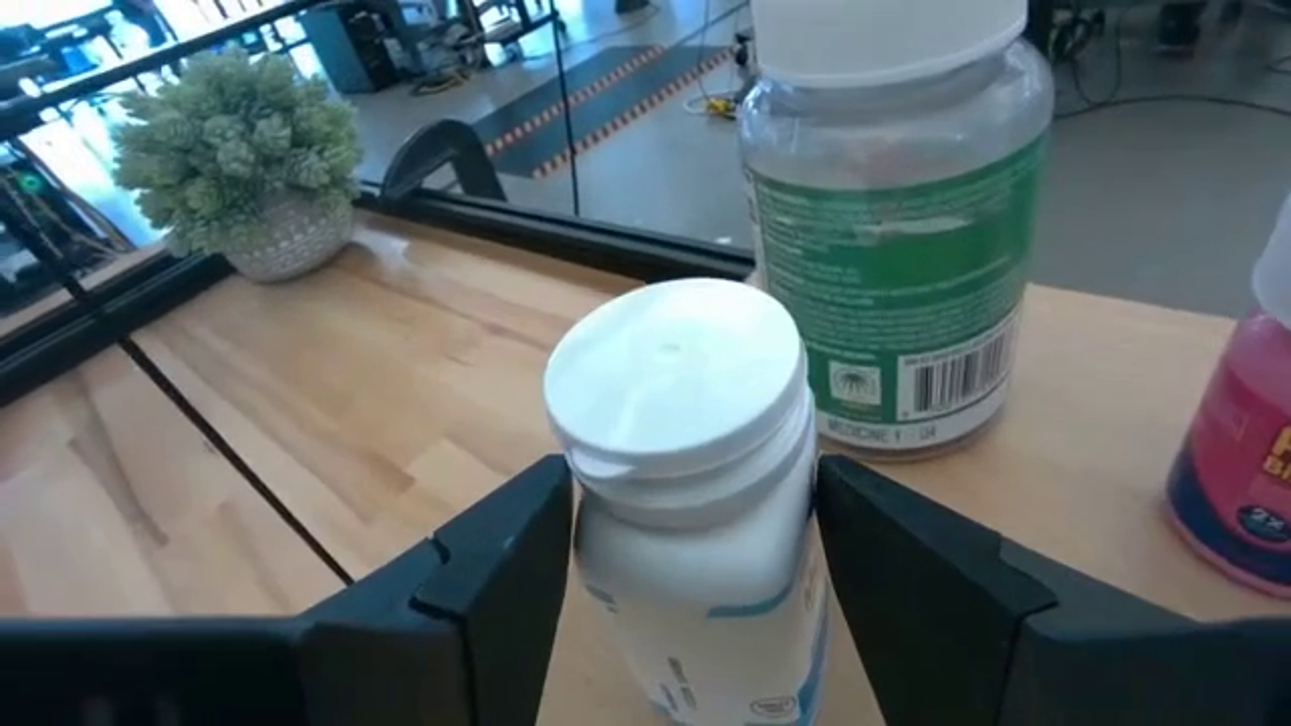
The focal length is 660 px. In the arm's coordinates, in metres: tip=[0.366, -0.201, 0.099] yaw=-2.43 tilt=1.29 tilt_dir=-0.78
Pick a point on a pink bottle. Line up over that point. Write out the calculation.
Pink bottle: pixel (1241, 444)
Where the gripper would land: (703, 477)
Error right in the picture ≈ 0.097 m
Error up in the picture ≈ 0.011 m
Picture right, in the arm's axes = (cos(yaw), sin(yaw)) = (cos(-2.43), sin(-2.43)) = (-0.757, -0.653)
Picture up, in the arm's axes = (-sin(yaw), cos(yaw)) = (0.653, -0.757)
Move = error right · picture right + error up · picture up = 0.097 · (-0.757, -0.653) + 0.011 · (0.653, -0.757) = (-0.066, -0.072) m
Target = tip + move = (0.366, -0.201) + (-0.066, -0.072) = (0.300, -0.273) m
Distance to move = √((-0.066)² + (-0.072)²) = 0.098 m
Lined up already (within 0.02 m)? 0.098 ≥ 0.02, so no
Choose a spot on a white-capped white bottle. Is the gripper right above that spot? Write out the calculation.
White-capped white bottle: pixel (686, 464)
Where the gripper would land: (703, 477)
Error right in the picture ≈ 0.000 m
Error up in the picture ≈ -0.016 m
Picture right, in the arm's axes = (cos(yaw), sin(yaw)) = (cos(-2.43), sin(-2.43)) = (-0.757, -0.653)
Picture up, in the arm's axes = (-sin(yaw), cos(yaw)) = (0.653, -0.757)
Move = error right · picture right + error up · picture up = 0.000 · (-0.757, -0.653) + (-0.016) · (0.653, -0.757) = (-0.010, 0.012) m
Target = tip + move = (0.366, -0.201) + (-0.010, 0.012) = (0.356, -0.189) m
Distance to move = √((-0.010)² + 0.012²) = 0.016 m
Lined up (within 0.02 m)? 0.016 < 0.02, so yes
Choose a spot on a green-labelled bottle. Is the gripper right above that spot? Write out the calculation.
Green-labelled bottle: pixel (900, 222)
Where the gripper would land: (703, 477)
Error right in the picture ≈ 0.045 m
Error up in the picture ≈ 0.042 m
Picture right, in the arm's axes = (cos(yaw), sin(yaw)) = (cos(-2.43), sin(-2.43)) = (-0.757, -0.653)
Picture up, in the arm's axes = (-sin(yaw), cos(yaw)) = (0.653, -0.757)
Move = error right · picture right + error up · picture up = 0.045 · (-0.757, -0.653) + 0.042 · (0.653, -0.757) = (-0.007, -0.061) m
Target = tip + move = (0.366, -0.201) + (-0.007, -0.061) = (0.359, -0.262) m
Distance to move = √((-0.007)² + (-0.061)²) = 0.061 m
Lined up (within 0.02 m)? 0.061 ≥ 0.02, so no
